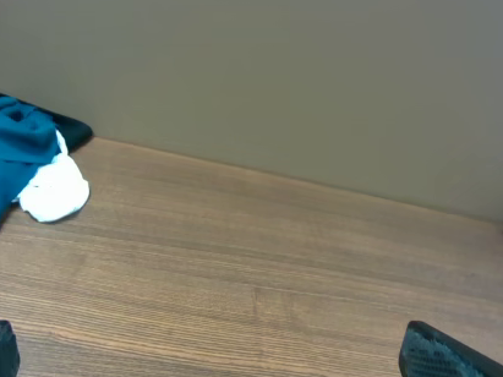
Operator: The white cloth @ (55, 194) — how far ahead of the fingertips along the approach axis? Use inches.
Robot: About 12.3 inches
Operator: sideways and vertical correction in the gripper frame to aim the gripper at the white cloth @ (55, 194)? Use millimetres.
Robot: 168 millimetres to the left, 109 millimetres down
